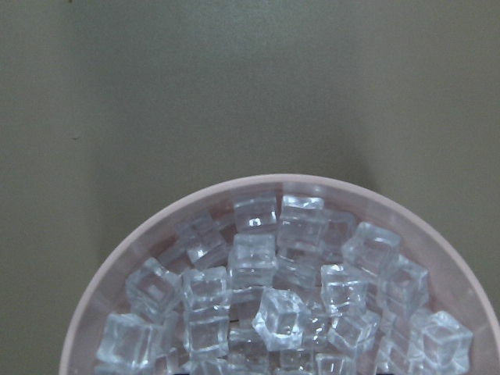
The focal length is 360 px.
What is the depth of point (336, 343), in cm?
20.7
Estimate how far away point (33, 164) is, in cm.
25.6
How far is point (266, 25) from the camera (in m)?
0.252
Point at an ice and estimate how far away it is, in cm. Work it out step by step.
Location: (282, 316)
Opposite edges: (271, 350), (289, 291)
Span in the image = √((289 − 271)² + (350 − 291)²) = 62 px
True span ≈ 3.7 cm
Depth = focal length × true span / span in the image = 360 × 3.7 / 62 = 21.5 cm
